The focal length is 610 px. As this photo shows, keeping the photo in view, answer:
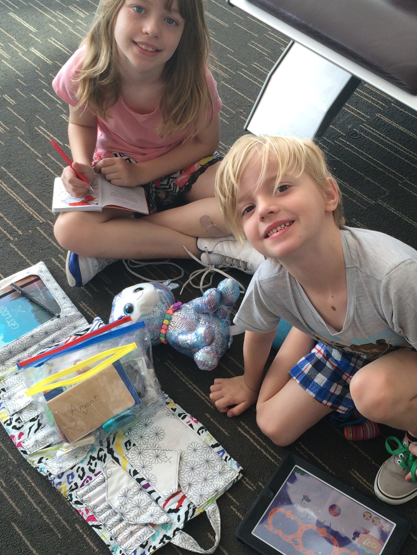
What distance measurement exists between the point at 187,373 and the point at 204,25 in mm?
776

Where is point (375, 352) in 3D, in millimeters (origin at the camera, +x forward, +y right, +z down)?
(1100, 305, 137)

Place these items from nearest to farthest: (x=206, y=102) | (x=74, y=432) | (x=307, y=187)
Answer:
(x=307, y=187)
(x=74, y=432)
(x=206, y=102)

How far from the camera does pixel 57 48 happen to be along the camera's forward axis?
2.14 m

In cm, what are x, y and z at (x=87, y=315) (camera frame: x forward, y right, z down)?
(151, -29, 9)

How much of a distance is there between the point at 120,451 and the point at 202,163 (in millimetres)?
748

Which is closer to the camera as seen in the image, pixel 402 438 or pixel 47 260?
pixel 402 438

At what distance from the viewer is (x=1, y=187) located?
1769mm

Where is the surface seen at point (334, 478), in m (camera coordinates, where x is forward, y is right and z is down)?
(1.20, 0.25, 0.40)

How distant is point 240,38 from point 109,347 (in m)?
1.31

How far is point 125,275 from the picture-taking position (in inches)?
62.1

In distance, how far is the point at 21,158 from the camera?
1840 millimetres

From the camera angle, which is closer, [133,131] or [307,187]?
[307,187]

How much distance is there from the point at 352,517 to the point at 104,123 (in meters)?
1.05

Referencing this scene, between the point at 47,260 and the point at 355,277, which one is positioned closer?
the point at 355,277

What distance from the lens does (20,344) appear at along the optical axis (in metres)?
1.43

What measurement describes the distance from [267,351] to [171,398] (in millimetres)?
257

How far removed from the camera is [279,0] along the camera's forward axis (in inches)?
59.4

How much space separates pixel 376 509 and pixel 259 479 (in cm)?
24

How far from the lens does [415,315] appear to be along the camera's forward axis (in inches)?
37.6

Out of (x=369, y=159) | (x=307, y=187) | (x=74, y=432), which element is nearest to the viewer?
(x=307, y=187)

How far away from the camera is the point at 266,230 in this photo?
37.6 inches

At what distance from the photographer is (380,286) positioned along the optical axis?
3.19 feet
